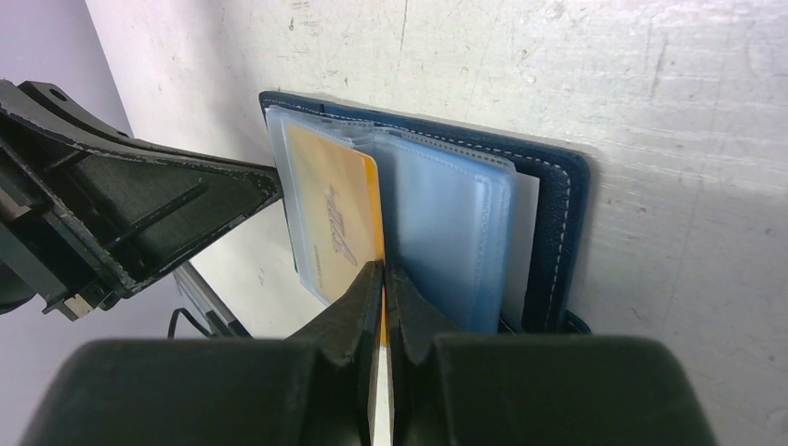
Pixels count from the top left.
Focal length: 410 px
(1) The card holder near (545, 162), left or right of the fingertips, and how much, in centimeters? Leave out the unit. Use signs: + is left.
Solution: -3.9
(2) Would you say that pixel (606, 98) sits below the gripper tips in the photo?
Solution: no
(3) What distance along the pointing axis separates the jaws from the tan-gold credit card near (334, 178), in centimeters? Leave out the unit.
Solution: 2.6
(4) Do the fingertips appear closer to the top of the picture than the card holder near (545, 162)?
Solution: no
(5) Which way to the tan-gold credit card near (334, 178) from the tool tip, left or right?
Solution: left
